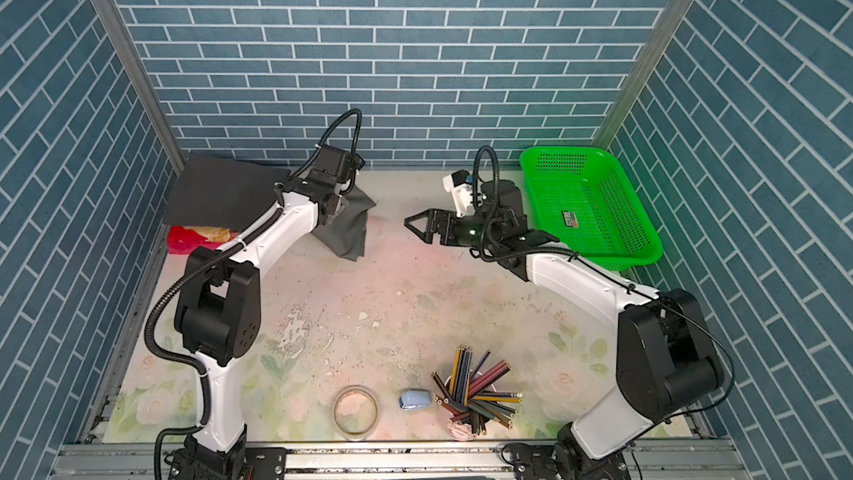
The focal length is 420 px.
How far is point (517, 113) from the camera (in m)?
1.13
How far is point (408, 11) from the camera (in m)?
0.92
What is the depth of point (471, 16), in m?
0.92
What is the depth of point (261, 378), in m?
0.86
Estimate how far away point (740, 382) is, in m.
0.76
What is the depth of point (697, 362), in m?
0.47
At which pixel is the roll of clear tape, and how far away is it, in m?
(356, 412), 0.817 m
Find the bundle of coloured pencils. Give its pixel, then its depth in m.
(467, 392), 0.760 m
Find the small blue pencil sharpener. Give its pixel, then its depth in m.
(409, 400), 0.799 m
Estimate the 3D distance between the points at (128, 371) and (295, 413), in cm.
36.1
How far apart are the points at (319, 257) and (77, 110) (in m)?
0.59
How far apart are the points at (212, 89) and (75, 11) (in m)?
0.31
